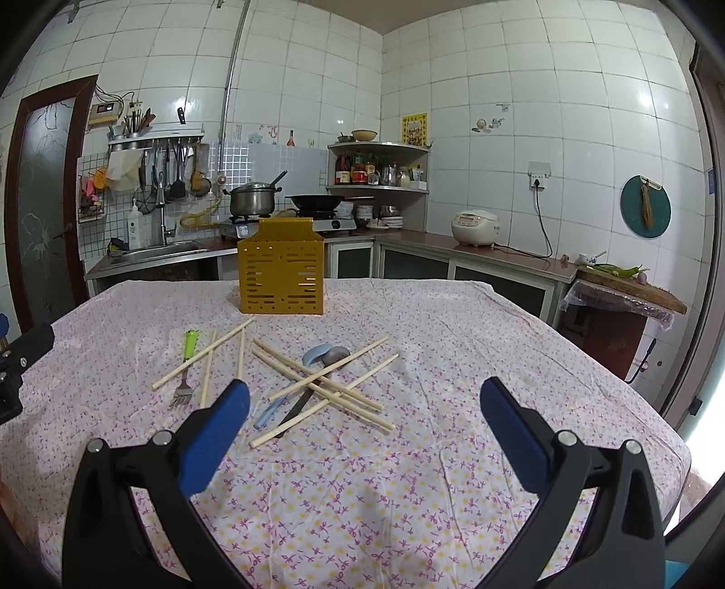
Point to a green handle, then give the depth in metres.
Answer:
(188,351), 0.321 metres

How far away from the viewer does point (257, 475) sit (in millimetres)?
173

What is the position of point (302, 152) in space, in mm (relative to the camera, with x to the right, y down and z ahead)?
(-427, -1015, 1728)

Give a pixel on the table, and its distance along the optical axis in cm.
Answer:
[408,499], 16.2 cm

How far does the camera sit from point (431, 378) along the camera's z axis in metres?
0.320

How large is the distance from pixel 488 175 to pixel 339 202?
97.2 cm

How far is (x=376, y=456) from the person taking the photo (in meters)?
0.205

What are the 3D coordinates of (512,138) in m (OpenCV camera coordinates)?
(0.928, -0.989, 1.344)

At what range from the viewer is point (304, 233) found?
0.513 meters

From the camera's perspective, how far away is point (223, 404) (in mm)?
83

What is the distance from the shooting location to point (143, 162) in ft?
3.382

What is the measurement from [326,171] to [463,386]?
1960 millimetres

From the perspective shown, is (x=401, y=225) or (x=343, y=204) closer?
(x=343, y=204)

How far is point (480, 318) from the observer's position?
497mm

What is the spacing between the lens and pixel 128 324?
0.366m

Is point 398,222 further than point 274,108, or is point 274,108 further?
point 398,222

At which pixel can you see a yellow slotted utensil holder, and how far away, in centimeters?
(282, 278), 46.1 centimeters

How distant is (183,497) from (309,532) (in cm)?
14.2

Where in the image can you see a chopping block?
(630,289)

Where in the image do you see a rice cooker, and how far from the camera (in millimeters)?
[474, 226], 1357 millimeters

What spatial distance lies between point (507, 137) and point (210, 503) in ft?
6.459

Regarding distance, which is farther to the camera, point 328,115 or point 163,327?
point 328,115
